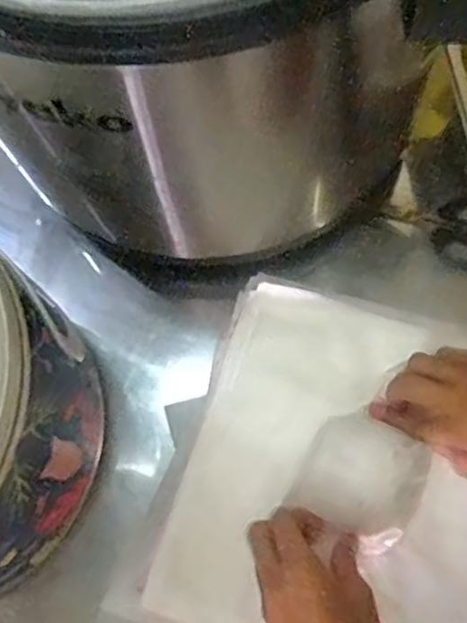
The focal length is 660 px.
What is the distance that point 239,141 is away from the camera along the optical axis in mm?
484

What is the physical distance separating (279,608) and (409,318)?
244 millimetres

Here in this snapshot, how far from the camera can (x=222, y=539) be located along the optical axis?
51.5 centimetres

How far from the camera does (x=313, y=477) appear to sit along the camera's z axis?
1.572 ft

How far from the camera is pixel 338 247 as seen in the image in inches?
22.72

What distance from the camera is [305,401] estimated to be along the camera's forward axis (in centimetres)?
53.3

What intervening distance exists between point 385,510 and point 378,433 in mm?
52

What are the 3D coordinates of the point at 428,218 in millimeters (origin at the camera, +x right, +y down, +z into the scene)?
(172, -83, 570)

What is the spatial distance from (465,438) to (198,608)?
0.227m

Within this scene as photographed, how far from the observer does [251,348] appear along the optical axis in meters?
0.536

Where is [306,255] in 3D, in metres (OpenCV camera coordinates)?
(0.065, -0.051, 0.572)

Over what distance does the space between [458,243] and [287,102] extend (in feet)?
0.677

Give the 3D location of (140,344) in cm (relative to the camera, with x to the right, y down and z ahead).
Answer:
(-7.8, 2.6, 57.5)

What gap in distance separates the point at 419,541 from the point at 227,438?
160 mm

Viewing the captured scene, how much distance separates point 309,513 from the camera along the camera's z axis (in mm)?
487

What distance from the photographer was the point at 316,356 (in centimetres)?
54.1

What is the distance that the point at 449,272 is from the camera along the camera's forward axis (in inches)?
22.50
